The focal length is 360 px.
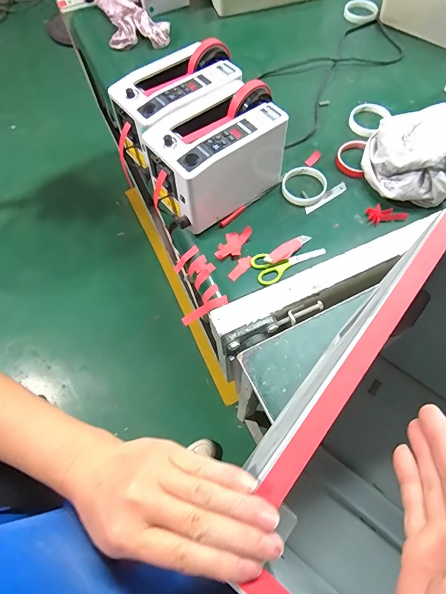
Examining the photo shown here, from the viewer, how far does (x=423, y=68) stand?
84.9cm

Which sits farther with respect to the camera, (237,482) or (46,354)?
(46,354)

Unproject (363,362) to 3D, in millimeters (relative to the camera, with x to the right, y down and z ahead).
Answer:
(95, 44, 243)

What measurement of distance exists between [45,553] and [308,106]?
864mm

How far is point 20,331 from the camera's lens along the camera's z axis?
1391 mm

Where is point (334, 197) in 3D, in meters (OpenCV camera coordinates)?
(0.214, -0.192, 0.689)

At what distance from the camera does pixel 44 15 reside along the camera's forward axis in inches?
85.72

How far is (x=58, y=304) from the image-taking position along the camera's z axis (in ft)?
4.725

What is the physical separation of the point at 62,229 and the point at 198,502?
157.4 centimetres

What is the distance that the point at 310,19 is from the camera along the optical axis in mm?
1004

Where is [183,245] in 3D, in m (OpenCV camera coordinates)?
(-0.077, -0.099, 0.689)

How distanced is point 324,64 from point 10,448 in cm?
96.1

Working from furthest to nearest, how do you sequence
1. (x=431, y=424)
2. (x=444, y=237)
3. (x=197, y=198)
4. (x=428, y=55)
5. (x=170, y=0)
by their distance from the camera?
(x=170, y=0) → (x=428, y=55) → (x=197, y=198) → (x=444, y=237) → (x=431, y=424)

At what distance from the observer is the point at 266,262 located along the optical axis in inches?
24.08

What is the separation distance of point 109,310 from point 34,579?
1343 mm

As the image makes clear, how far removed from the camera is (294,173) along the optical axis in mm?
704

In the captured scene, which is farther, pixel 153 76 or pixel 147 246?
pixel 147 246

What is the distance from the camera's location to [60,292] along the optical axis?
145.8cm

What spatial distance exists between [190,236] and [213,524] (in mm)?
519

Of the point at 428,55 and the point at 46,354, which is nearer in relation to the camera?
the point at 428,55

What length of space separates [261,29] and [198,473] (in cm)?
113.2

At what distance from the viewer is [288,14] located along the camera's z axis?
0.987 metres

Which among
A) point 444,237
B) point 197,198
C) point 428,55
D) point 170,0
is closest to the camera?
point 444,237
